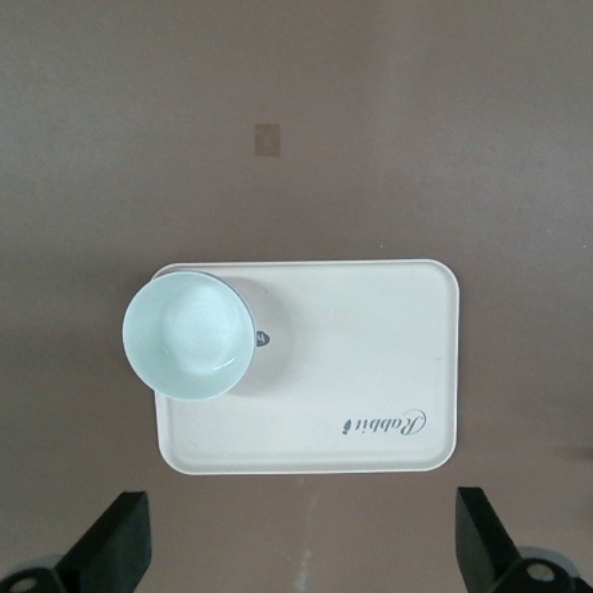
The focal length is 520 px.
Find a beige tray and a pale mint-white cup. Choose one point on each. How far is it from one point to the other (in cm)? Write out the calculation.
Beige tray: pixel (347, 365), depth: about 52.5 cm
Pale mint-white cup: pixel (190, 334), depth: about 50.5 cm
Difference across the image: about 15.7 cm
Depth difference = 52.5 - 50.5 = 2.0 cm
Straight-line distance = sqrt(difference across the image^2 + depth difference^2) = sqrt(15.7^2 + 2.0^2) = 15.8 cm
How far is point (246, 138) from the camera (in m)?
0.492
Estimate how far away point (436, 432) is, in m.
0.535
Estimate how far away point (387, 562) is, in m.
0.561
